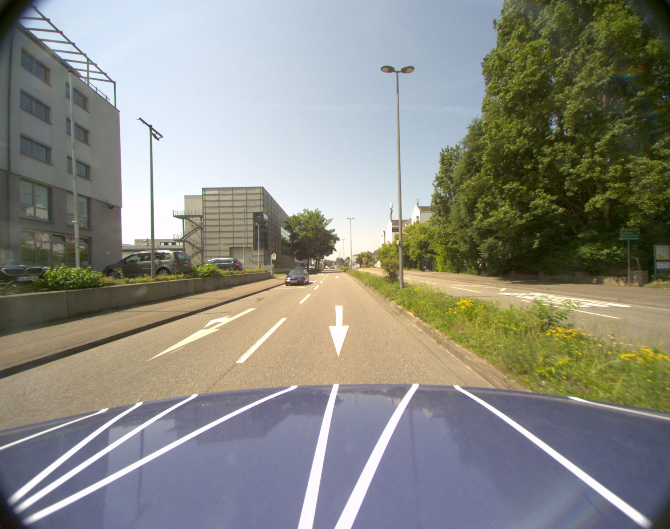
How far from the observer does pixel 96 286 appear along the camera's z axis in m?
8.07

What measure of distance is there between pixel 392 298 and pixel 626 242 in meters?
16.0

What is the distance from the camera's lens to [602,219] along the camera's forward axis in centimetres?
1544

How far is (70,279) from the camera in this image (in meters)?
7.58

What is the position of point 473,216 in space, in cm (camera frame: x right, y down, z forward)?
(1199, -439, 2059)

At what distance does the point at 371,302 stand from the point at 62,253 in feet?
95.4

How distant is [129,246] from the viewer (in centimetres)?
4971

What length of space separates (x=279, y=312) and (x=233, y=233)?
37518mm

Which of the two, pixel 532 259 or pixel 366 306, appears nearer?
pixel 366 306

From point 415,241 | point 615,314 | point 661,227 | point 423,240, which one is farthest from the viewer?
point 415,241

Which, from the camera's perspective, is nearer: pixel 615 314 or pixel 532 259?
pixel 615 314

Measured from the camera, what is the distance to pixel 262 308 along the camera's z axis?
974 centimetres

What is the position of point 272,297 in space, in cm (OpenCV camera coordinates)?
(-353, 170, 1307)

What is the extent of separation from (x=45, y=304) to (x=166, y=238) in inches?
3327

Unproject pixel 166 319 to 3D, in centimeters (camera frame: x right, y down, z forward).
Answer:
(-548, 169, 758)

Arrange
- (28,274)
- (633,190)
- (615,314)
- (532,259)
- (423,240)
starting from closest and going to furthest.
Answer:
(28,274)
(615,314)
(633,190)
(532,259)
(423,240)

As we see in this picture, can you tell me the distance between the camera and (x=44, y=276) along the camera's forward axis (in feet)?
22.7

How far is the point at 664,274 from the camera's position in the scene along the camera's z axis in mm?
13280

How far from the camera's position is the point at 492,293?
42.8ft

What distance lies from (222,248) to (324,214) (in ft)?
70.1

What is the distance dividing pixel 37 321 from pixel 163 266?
701 centimetres

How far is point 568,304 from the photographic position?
9.71 metres

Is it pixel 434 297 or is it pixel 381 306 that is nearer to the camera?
pixel 434 297
